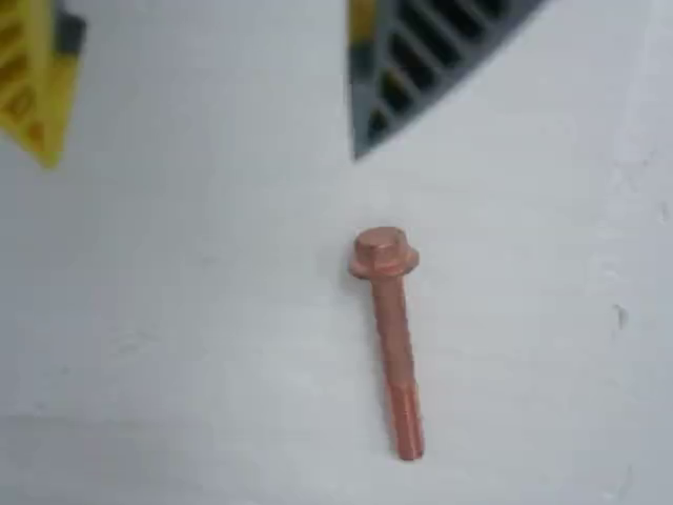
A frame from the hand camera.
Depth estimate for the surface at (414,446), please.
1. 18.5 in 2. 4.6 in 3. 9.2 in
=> 3
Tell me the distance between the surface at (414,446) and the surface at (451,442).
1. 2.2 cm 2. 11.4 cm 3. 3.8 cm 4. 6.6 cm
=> 1
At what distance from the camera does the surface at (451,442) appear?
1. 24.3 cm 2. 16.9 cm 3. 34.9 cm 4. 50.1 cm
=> 1
